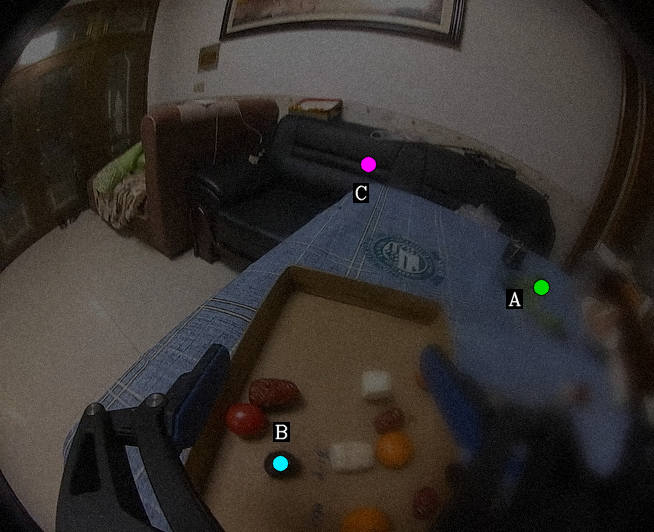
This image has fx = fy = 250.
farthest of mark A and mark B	mark A
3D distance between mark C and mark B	140.8 cm
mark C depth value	129.9 cm
